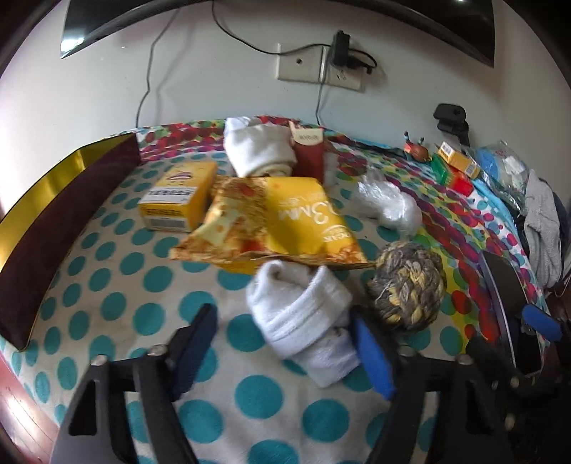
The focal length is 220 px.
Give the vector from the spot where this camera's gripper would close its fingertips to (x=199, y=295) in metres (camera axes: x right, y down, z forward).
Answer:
(-0.054, -0.003, 0.004)

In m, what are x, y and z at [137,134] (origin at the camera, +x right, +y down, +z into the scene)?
(-0.306, -0.238, 0.345)

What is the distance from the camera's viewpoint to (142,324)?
0.370ft

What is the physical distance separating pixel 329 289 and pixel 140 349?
11.5cm

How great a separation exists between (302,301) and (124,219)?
0.666 feet

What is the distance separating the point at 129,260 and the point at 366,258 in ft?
0.64

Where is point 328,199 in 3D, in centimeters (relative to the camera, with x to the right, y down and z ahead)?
(3.3, -3.4, 15.4)

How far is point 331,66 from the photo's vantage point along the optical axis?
31.5 cm

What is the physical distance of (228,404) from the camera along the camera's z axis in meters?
0.09

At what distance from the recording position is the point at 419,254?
0.346 feet

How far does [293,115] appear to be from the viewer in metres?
0.40

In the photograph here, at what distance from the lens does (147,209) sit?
15.9 centimetres

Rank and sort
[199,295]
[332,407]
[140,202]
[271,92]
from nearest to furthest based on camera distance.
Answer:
[332,407], [199,295], [140,202], [271,92]

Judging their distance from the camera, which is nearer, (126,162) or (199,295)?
(199,295)

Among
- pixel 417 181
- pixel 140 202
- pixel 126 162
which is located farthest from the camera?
pixel 417 181

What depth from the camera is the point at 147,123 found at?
0.39m

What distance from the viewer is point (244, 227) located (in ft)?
0.43

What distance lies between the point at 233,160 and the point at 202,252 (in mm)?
109

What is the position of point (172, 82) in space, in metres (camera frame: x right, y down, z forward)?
(-0.238, -0.355, 0.333)

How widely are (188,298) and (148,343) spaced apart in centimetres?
4.1

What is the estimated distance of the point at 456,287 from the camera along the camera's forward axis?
5.84 inches

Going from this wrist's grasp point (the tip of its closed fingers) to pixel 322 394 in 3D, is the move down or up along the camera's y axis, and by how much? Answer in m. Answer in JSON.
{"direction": "down", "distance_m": 0.043}

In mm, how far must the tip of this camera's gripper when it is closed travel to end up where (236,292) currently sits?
31

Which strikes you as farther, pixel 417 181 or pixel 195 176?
pixel 417 181

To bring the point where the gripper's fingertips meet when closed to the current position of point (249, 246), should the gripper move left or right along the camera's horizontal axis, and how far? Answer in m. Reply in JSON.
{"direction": "left", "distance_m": 0.019}

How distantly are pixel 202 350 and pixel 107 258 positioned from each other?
0.443 feet

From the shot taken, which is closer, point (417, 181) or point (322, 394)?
point (322, 394)
